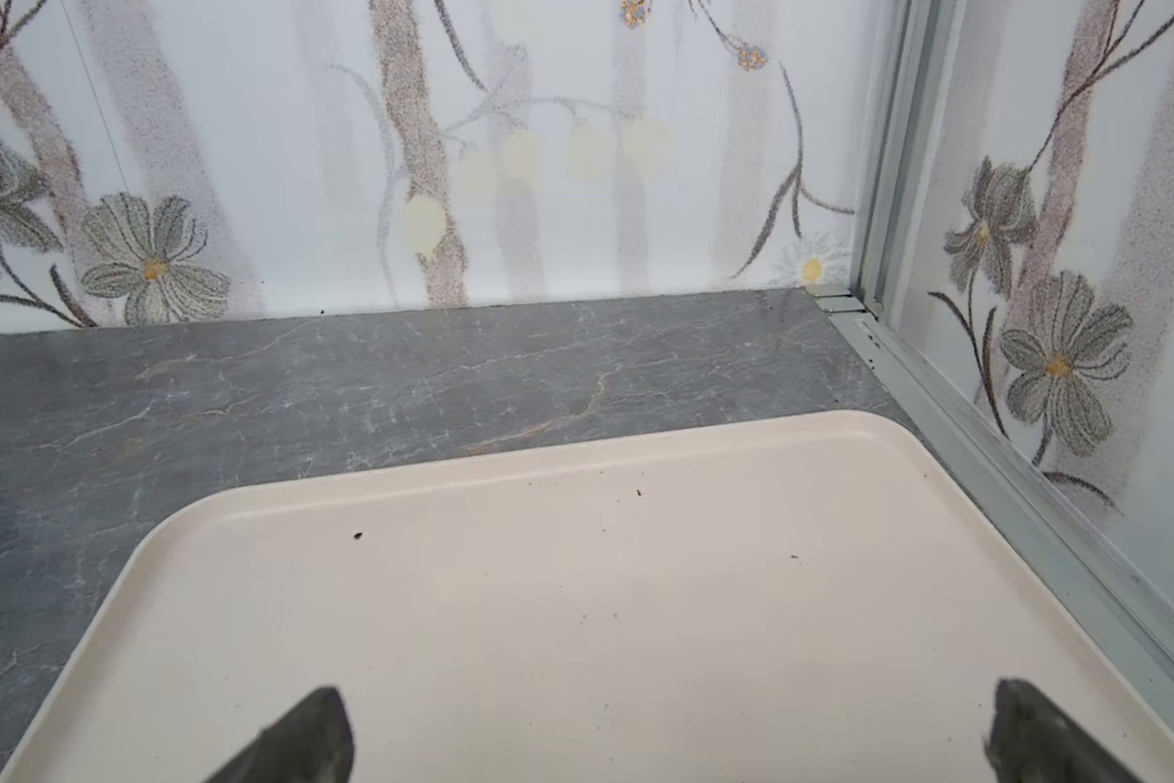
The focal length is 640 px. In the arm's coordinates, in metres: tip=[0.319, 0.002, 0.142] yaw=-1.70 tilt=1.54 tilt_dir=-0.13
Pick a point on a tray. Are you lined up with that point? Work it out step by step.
Tray: pixel (668, 651)
Spot straight below the gripper: below the image
Offset right in the image ≈ 0.002 m
Offset up in the image ≈ 0.114 m
Image right, in the arm's axes = (cos(yaw), sin(yaw)) = (cos(-1.70), sin(-1.70)) = (-0.129, -0.992)
Image up, in the arm's axes = (-sin(yaw), cos(yaw)) = (0.992, -0.129)
Move = offset right × image right + offset up × image up = 0.002 × (-0.129, -0.992) + 0.114 × (0.992, -0.129) = (0.113, -0.017) m
Target = tip + move = (0.319, 0.002) + (0.113, -0.017) = (0.432, -0.015) m
Length of the move = √(0.113² + (-0.017)²) = 0.114 m
Lined up (within 0.02 m)? 0.114 ≥ 0.02, so no
